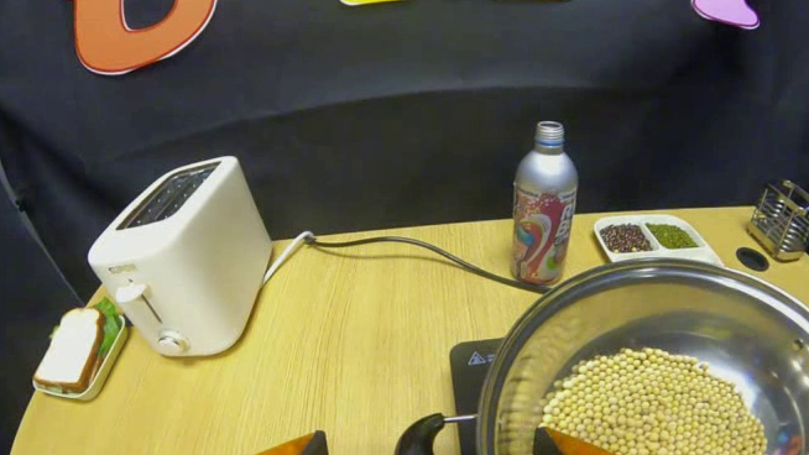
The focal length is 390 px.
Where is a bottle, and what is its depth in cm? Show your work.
Location: (543, 207)
Edges: (513, 200), (574, 207)
Apparent size = sqrt((574 - 513)**2 + (207 - 200)**2) = 61 px
Real size ~ 5.7 cm
Distance from the camera = focal length * real size / apparent size = 390 * 5.7 / 61 = 36.4 cm
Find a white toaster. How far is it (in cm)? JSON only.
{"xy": [183, 251], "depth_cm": 29.3}
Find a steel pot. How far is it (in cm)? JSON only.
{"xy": [701, 304], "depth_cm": 23.8}
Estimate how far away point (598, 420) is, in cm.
21.8
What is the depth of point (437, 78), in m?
0.490
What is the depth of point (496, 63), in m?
0.481
